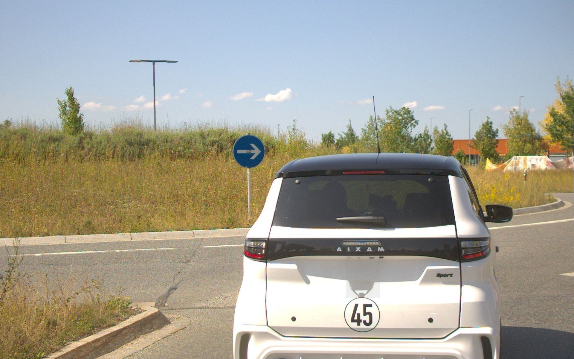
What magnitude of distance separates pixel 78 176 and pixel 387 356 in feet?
54.3

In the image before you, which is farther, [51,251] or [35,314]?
[51,251]

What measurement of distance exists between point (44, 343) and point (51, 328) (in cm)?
42

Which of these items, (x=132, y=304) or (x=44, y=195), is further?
(x=44, y=195)

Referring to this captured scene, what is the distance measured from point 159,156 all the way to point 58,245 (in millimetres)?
6918

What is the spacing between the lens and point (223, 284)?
11.1m

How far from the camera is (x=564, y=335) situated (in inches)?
319

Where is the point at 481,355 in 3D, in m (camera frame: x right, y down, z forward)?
(1.02, 0.92, 5.30)

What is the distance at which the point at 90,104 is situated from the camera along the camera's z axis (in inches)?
1051

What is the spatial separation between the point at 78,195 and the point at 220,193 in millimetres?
2726

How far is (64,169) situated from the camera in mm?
20911

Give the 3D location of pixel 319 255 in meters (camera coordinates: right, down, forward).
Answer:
(0.18, 0.42, 5.44)

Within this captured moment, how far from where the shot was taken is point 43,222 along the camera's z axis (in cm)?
1686

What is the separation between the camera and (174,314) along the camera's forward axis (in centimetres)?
914

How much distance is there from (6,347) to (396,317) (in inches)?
115

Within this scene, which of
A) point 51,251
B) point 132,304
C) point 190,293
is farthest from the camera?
point 51,251

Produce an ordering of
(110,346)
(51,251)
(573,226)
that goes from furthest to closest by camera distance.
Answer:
(573,226), (51,251), (110,346)

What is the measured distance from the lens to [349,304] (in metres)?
5.45

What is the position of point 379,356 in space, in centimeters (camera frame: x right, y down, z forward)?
(50, 95, 540)

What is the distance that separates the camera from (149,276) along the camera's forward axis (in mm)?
11722

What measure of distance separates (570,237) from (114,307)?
9.44 m

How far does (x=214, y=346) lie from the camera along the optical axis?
25.5 ft

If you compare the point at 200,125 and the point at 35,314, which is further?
the point at 200,125
